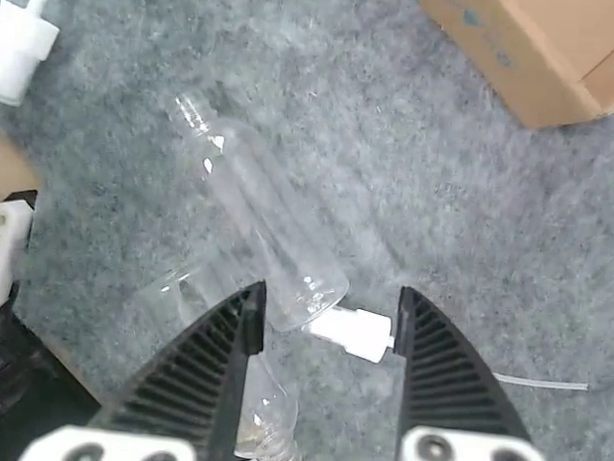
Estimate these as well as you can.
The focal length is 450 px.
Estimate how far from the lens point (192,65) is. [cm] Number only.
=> 22.0
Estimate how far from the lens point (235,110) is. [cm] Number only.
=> 22.2
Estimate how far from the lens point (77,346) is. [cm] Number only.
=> 23.3
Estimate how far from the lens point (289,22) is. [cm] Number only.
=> 21.9
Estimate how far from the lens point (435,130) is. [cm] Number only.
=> 22.6
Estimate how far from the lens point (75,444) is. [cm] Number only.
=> 7.5
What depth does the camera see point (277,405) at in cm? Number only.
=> 23.7
